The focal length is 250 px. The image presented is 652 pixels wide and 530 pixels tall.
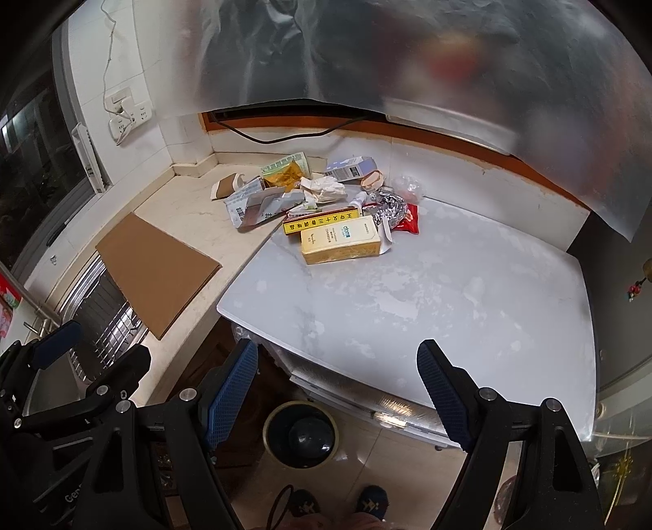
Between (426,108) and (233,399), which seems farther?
(426,108)

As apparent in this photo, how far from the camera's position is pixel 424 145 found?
448 mm

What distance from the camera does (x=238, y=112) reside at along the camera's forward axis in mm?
584

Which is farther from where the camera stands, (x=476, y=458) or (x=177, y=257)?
(x=177, y=257)

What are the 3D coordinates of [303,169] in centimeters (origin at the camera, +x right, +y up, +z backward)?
(-6.9, 26.4, -56.8)

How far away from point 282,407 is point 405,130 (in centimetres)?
91.1

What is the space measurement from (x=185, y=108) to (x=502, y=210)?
0.876 metres

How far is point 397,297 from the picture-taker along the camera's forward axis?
0.381m

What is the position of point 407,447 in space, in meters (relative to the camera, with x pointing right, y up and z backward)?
(0.309, -0.692, -0.832)

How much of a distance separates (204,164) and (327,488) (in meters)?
1.295

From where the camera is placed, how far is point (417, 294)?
38.1 centimetres

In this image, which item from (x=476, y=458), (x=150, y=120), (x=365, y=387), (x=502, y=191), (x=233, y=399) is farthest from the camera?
(x=150, y=120)

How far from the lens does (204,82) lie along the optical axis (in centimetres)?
43.3

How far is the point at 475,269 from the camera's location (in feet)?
1.310

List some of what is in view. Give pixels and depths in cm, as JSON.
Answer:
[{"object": "pale yellow box", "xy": [340, 242], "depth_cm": 41.2}, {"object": "cardboard sheet", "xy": [157, 265], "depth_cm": 46.6}, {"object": "round bin", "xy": [301, 434], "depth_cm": 87.7}, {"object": "white table", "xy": [407, 310], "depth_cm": 36.5}]

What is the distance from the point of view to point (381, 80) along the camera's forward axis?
0.349m

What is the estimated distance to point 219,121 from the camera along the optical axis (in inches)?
23.65

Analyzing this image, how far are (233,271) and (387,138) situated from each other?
418mm
